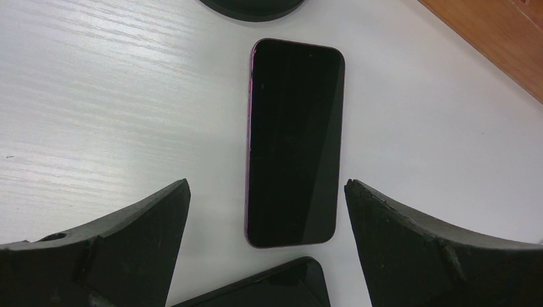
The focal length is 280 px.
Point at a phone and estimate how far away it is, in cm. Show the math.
Pixel: (296, 70)
Edges: (288, 245), (299, 43)
Size in pixels = √((299 − 288)² + (245 − 43)²) = 202 px
Physical size ≈ 14.6 cm
Depth = focal length × physical size / size in pixels = 280 × 14.6 / 202 = 20.2 cm
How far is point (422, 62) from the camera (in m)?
0.239
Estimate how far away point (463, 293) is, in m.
0.061
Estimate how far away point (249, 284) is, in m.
0.196
